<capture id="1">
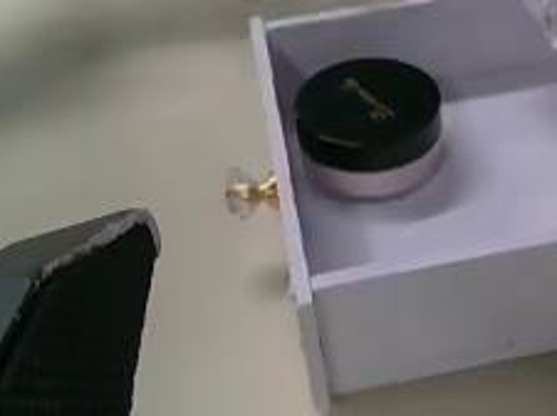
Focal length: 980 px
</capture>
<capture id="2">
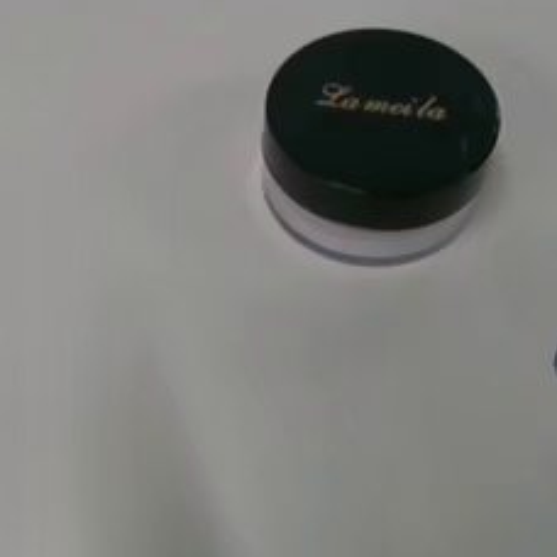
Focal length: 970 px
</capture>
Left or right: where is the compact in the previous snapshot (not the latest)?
right
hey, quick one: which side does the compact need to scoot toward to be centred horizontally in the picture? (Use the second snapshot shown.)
left
